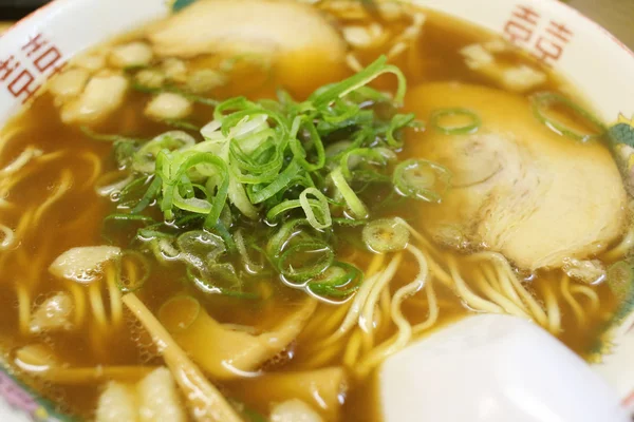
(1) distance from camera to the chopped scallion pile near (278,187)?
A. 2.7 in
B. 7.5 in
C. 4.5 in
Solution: B. 7.5 in
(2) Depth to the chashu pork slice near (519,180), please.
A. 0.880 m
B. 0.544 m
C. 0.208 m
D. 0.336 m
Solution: C. 0.208 m
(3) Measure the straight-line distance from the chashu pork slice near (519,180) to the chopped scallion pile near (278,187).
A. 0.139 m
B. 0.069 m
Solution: B. 0.069 m
